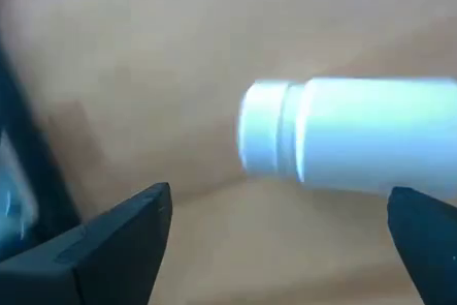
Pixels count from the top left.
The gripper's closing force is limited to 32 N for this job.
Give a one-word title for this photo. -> Bottle
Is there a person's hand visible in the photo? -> No, there isn't.
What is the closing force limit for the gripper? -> 32 N
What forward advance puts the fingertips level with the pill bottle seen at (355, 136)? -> 0.3 in.
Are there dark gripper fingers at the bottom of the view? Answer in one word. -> Yes
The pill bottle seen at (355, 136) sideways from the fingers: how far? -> Right 1.0 in.
